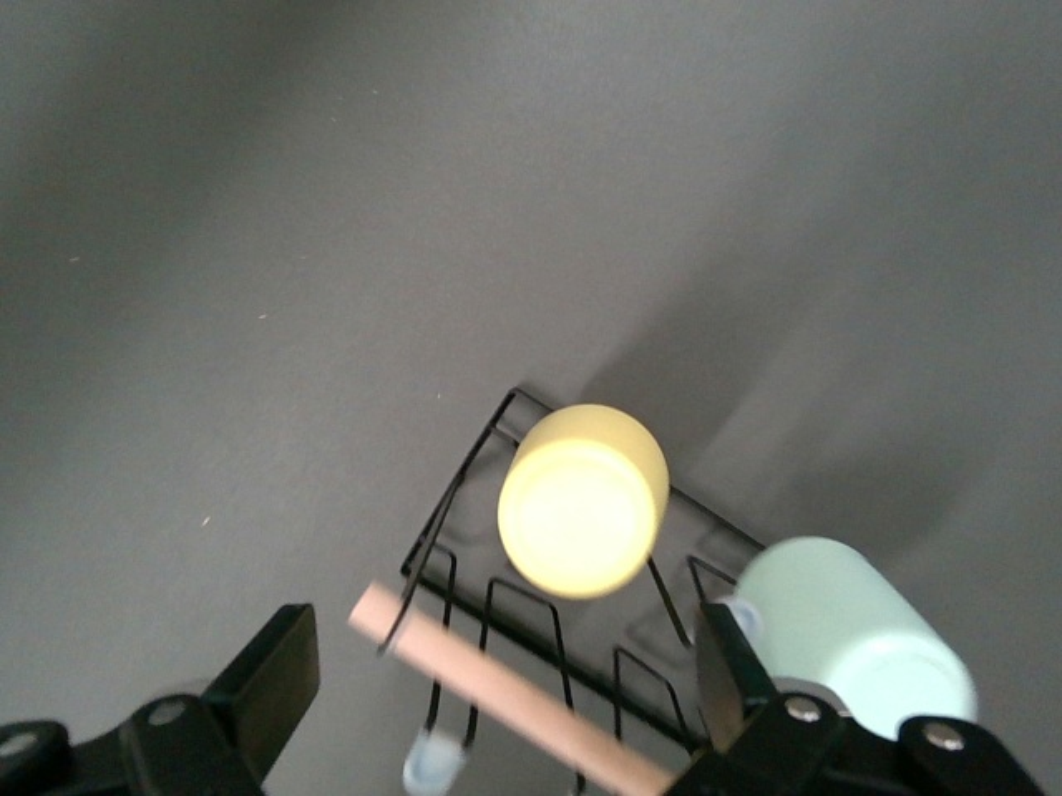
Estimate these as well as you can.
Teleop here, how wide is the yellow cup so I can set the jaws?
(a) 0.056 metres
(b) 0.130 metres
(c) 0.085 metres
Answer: a
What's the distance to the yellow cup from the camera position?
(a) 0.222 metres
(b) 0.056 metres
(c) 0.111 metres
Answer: a
